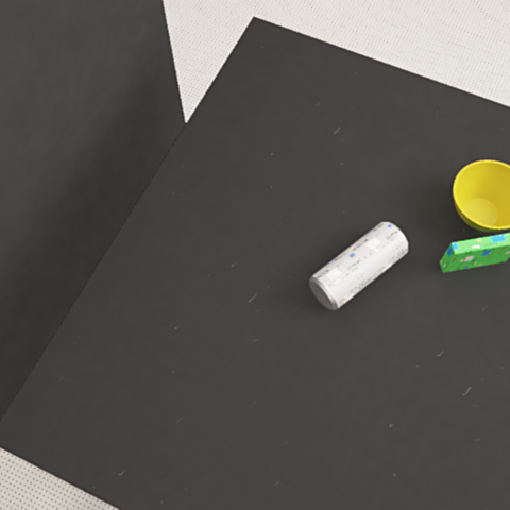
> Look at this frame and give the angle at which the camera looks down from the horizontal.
65°
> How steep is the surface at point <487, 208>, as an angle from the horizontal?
0°
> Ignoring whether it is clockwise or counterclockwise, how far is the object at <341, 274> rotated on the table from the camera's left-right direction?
39°
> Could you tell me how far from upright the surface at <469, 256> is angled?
1°
